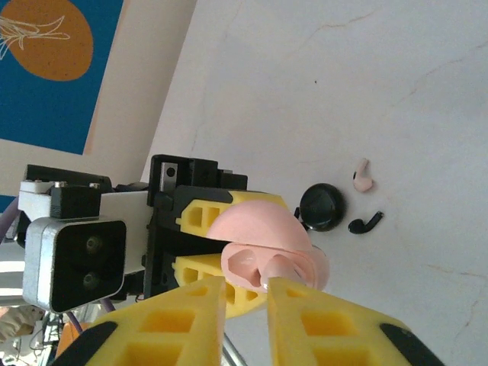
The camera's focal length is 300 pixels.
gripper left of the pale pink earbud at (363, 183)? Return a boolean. True
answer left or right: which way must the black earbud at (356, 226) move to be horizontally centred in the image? Left.
